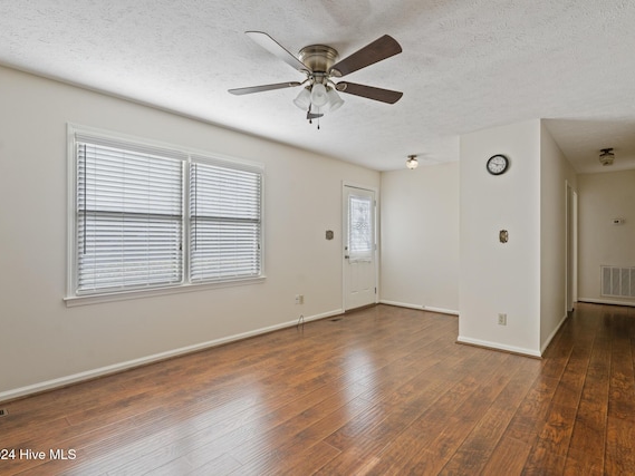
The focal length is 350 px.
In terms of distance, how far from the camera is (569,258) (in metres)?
5.70

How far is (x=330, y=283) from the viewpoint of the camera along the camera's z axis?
537cm

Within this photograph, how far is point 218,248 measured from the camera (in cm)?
397

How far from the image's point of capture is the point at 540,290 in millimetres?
3494

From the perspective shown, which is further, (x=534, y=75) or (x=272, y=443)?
(x=534, y=75)

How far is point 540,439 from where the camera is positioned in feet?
6.80

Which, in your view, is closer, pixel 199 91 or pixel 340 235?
pixel 199 91

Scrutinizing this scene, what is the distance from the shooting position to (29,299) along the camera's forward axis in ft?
9.13

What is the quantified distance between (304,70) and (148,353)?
9.50ft

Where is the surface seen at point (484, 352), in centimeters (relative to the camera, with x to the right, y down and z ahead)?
(177, 121, 365)

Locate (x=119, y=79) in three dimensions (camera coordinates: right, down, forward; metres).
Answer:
(-1.54, -1.24, 2.82)

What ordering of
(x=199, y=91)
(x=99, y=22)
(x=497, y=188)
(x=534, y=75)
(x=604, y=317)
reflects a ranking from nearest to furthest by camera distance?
(x=99, y=22), (x=534, y=75), (x=199, y=91), (x=497, y=188), (x=604, y=317)

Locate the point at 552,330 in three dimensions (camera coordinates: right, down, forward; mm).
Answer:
(2850, 1120, 4145)

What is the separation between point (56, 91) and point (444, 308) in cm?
544

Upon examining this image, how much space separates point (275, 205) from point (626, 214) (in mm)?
6157

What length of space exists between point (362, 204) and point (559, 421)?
4257 millimetres

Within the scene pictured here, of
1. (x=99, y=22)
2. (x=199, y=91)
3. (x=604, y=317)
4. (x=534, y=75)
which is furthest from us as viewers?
(x=604, y=317)

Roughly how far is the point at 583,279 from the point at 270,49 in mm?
7156

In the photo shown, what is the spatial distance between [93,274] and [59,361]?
0.72 metres

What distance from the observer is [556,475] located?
1761 mm

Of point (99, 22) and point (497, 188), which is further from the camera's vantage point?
point (497, 188)

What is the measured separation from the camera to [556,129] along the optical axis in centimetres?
376

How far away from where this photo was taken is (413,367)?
3274 millimetres
